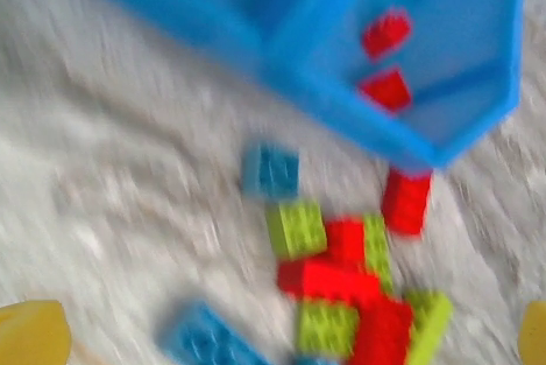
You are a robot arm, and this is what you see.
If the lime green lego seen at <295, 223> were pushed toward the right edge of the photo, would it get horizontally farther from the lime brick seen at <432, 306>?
no
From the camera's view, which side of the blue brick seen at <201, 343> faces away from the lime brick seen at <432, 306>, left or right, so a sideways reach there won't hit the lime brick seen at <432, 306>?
left
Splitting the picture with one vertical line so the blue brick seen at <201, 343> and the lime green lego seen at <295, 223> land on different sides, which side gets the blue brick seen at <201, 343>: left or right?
left
